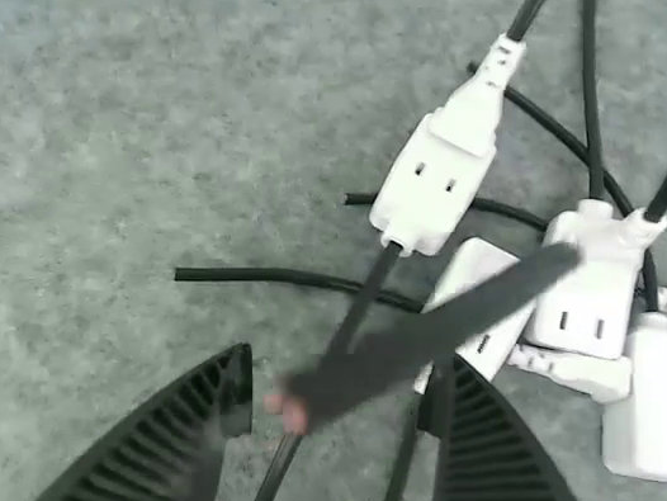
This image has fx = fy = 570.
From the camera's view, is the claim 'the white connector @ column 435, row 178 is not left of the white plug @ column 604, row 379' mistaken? Yes
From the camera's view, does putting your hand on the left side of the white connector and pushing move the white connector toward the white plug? Yes
